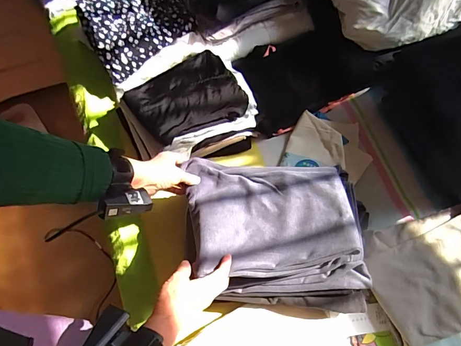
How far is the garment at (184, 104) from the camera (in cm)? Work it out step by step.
Edges: (142, 126), (235, 77)
True size: about 24.1 cm
Size in pixels = sqrt((235 - 142)^2 + (126 - 77)^2) = 105 px
Focal length: about 320 px
Depth = focal length * true size / size in pixels = 320 * 24.1 / 105 = 73.4 cm
